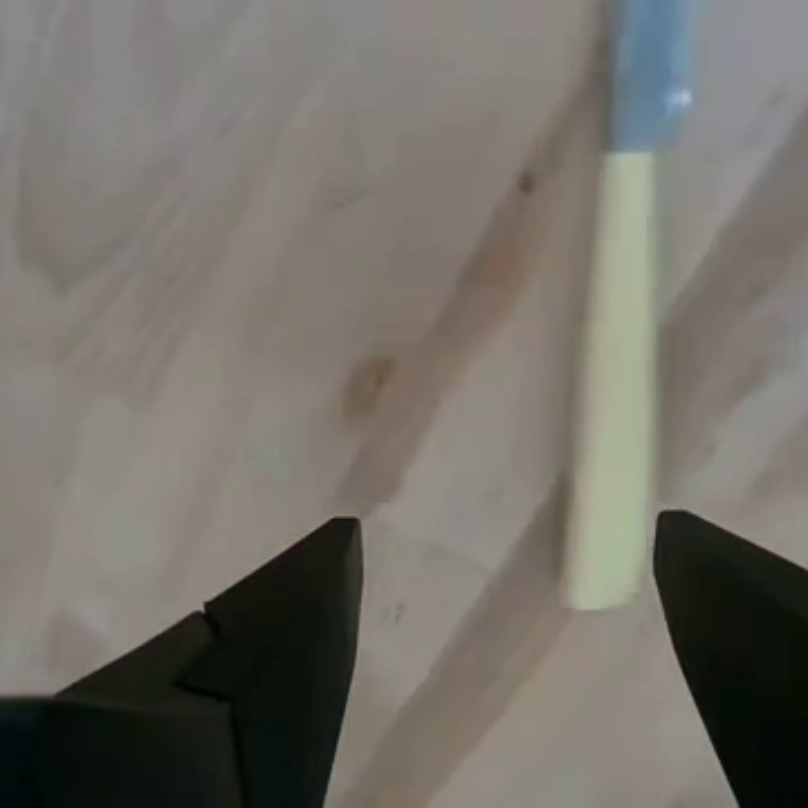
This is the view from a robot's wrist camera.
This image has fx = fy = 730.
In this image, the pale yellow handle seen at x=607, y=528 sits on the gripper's right.
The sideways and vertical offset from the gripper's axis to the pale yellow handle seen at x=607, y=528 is 3.1 cm right and 3.0 cm down.
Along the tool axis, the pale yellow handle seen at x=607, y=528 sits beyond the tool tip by 5.8 cm.
